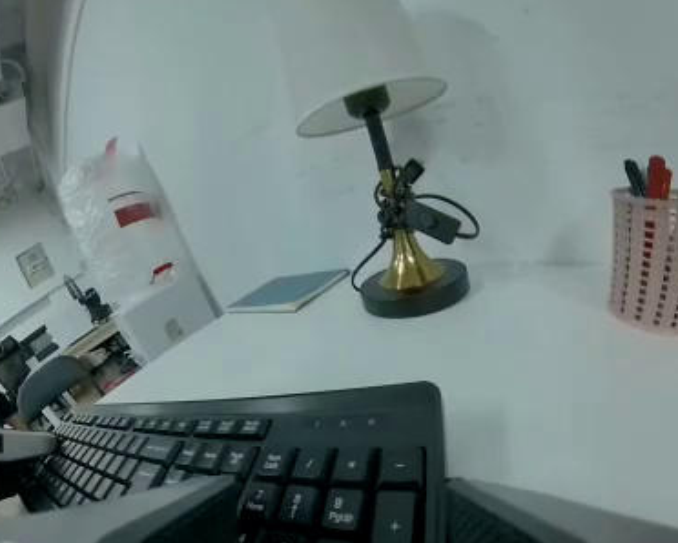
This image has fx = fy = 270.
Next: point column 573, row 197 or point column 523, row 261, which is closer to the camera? point column 573, row 197
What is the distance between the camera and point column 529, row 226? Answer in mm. 312
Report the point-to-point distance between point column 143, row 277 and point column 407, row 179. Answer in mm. 905
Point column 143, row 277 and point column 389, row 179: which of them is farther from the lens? point column 143, row 277
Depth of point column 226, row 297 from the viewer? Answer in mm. 859
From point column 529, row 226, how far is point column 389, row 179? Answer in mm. 185
